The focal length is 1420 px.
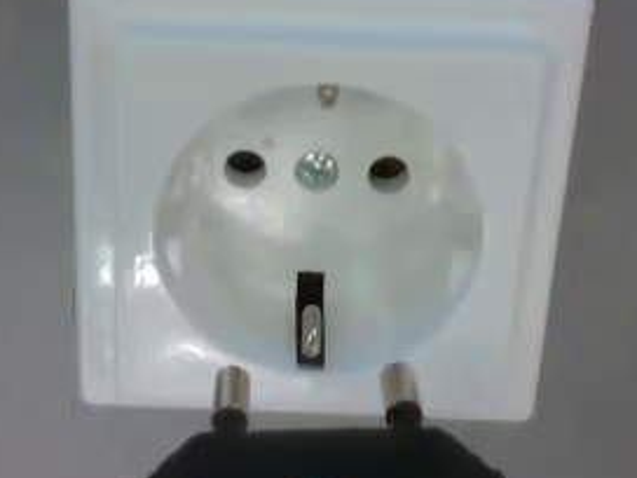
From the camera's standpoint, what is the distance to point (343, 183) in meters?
0.18

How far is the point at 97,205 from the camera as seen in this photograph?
6.61 inches

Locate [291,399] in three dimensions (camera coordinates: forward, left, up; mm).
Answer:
(179, 3, -20)

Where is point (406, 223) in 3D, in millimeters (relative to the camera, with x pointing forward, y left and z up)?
(184, -11, 2)

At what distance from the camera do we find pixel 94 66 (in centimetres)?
15.9

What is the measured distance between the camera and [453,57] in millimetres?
159

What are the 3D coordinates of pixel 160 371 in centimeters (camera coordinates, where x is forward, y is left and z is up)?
(17.7, 2.0, -1.7)

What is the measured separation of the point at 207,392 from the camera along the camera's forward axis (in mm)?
179

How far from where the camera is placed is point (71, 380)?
0.782ft

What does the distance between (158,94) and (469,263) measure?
0.04 metres

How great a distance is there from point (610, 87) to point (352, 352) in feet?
0.21

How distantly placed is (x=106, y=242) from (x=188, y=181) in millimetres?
12

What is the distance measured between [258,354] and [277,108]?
31 millimetres

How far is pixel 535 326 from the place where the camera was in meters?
0.18

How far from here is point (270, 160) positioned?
18.3 centimetres

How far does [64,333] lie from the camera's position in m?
0.23

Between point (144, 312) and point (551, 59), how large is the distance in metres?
0.06

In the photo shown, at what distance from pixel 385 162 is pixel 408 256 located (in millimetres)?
13
